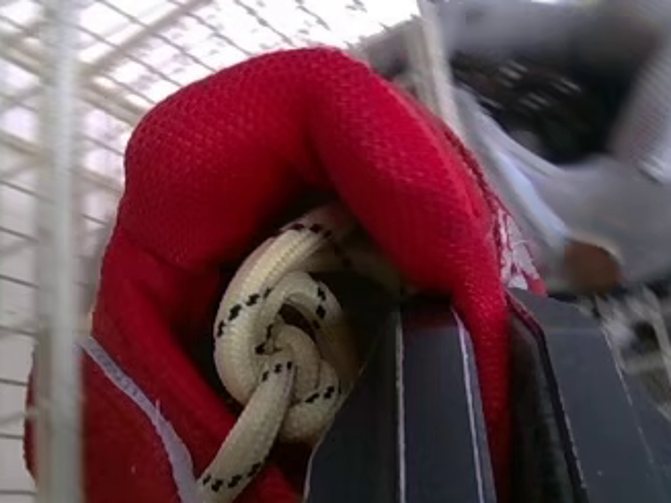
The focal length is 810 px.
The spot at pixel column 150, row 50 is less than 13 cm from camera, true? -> no
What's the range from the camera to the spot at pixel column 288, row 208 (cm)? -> 10.1 cm
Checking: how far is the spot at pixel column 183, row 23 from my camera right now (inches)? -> 9.4 in
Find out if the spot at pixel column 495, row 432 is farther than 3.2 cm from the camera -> yes
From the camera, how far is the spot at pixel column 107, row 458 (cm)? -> 9.3 cm
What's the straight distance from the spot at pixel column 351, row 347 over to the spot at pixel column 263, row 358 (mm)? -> 11 mm
